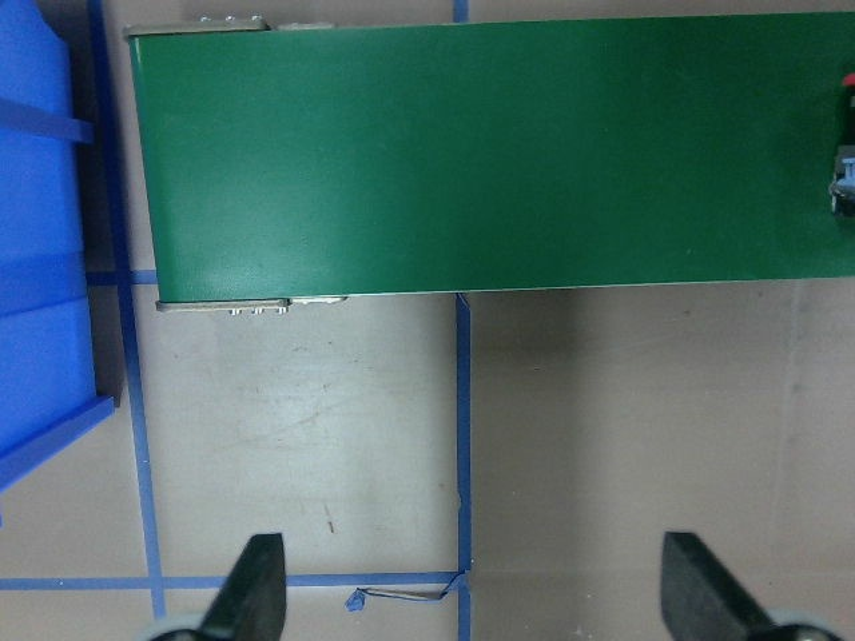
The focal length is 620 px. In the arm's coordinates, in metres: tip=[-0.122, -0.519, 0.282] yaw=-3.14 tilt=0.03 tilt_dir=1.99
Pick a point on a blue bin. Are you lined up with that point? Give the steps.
Blue bin: pixel (51, 406)
Where the gripper would land: (446, 347)
Error right in the image ≈ -0.252 m
Error up in the image ≈ -0.022 m
Image right, in the arm's axes = (cos(yaw), sin(yaw)) = (cos(-3.14), sin(-3.14)) = (-1.000, -0.002)
Image up, in the arm's axes = (-sin(yaw), cos(yaw)) = (0.002, -1.000)
Move = error right × image right + error up × image up = -0.252 × (-1.000, -0.002) + (-0.022) × (0.002, -1.000) = (0.252, 0.023) m
Goal = tip + move = (-0.122, -0.519) + (0.252, 0.023) = (0.130, -0.496) m
Distance to move = √(0.252² + 0.023²) = 0.253 m
Lined up (within 0.02 m)? 0.253 ≥ 0.02, so no
